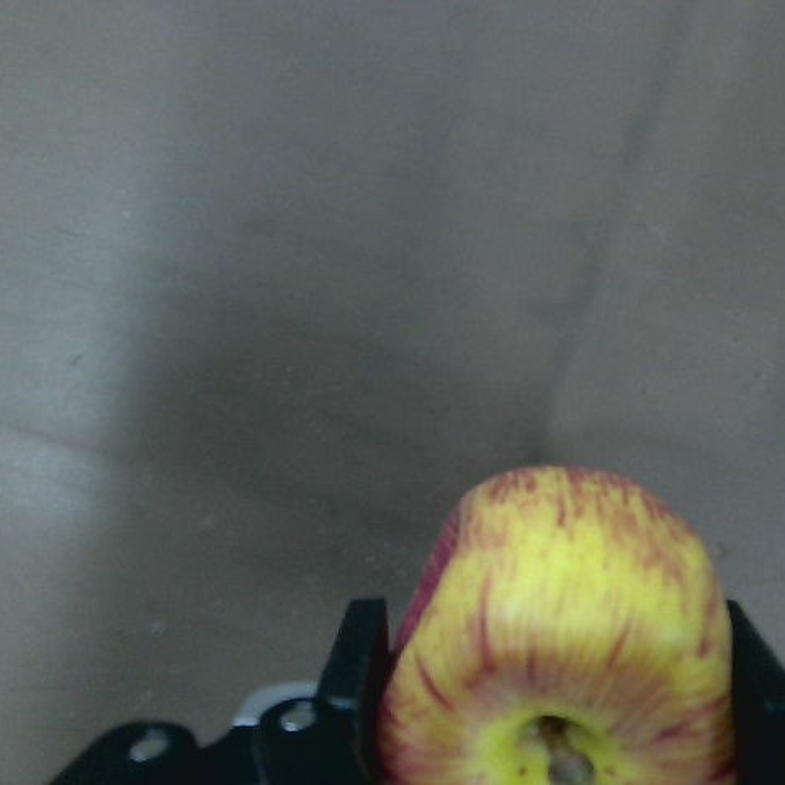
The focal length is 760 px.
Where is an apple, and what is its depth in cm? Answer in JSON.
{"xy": [563, 646], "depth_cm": 11.2}
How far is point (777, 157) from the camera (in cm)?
16.3
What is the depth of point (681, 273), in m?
0.169
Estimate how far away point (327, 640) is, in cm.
18.8
